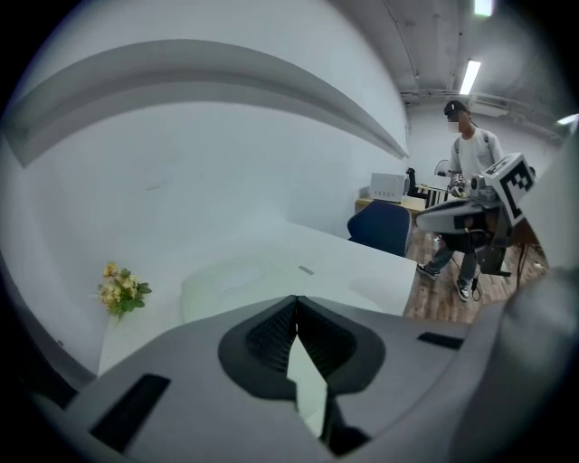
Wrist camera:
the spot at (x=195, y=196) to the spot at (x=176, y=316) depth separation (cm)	20.0
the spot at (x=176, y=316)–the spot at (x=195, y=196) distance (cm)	38.4
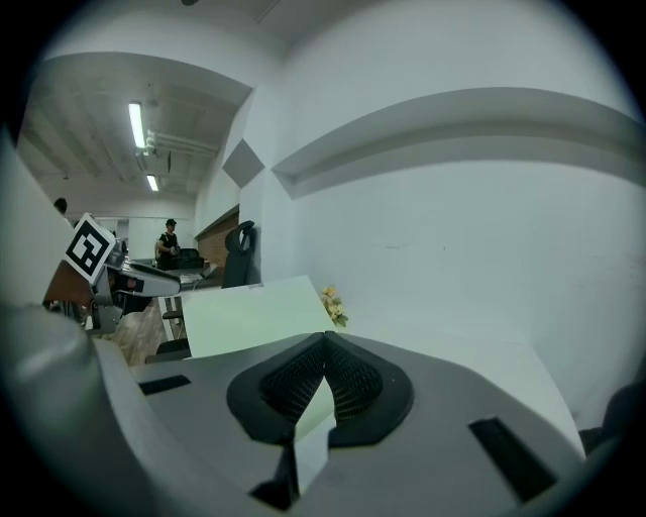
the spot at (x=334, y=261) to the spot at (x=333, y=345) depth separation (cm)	59.3
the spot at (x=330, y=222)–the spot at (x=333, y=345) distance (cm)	63.8
